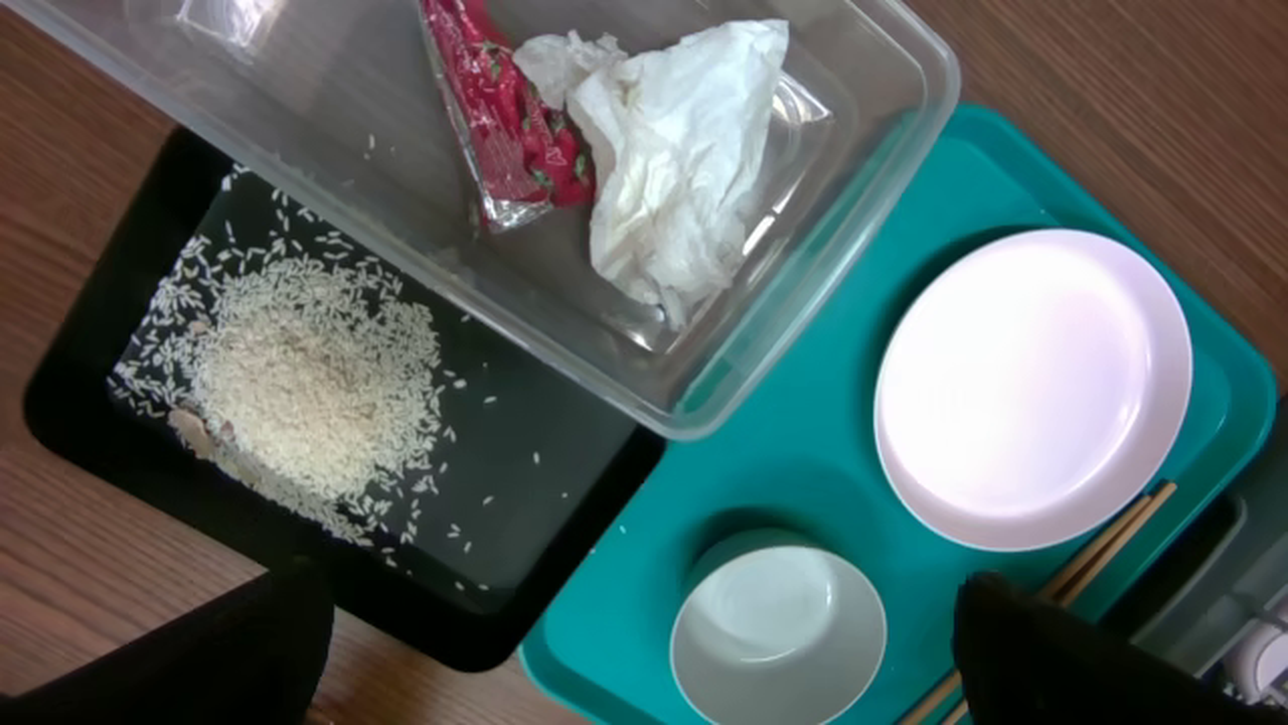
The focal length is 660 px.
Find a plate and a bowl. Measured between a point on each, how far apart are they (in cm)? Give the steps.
Plate: at (1035, 375), depth ≈ 38.3 cm
Bowl: at (779, 623), depth ≈ 40.7 cm
Gap across the image ≈ 21.3 cm
Depth gap = 40.7 - 38.3 = 2.4 cm
Total distance = √(gap across the image² + depth gap²) = √(21.3² + 2.4²) = 21.4 cm
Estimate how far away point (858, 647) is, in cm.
37.8
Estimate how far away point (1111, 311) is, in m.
0.38
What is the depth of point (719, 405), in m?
0.26
